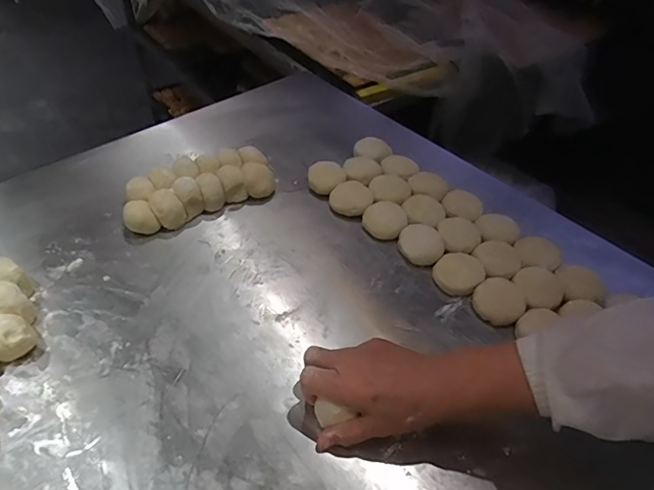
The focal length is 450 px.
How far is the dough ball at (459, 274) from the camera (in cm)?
55.7
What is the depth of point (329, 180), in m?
0.648
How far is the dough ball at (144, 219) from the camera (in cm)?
58.1
